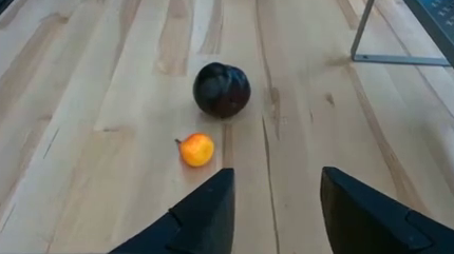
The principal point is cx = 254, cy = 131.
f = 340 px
[request] Find the dark ball in the camera frame (x forward, y right, z up) and report its coordinates in cm.
[reply] 34.1, -3.1, 4.6
